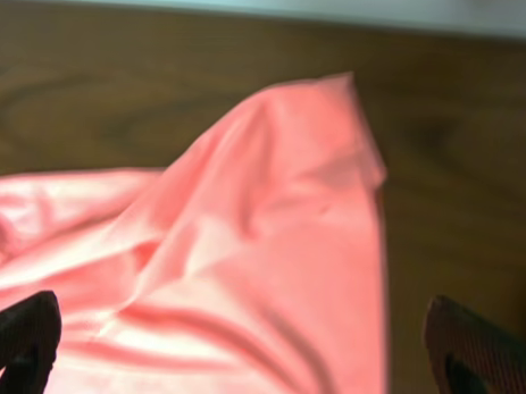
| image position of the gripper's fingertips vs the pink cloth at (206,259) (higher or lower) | lower |
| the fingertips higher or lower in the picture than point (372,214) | lower |
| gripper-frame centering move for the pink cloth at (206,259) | 1.0 in to the left, 3.3 in down |
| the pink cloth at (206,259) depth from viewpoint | 10.3 in |
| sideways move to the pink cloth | 1.0 in to the left |
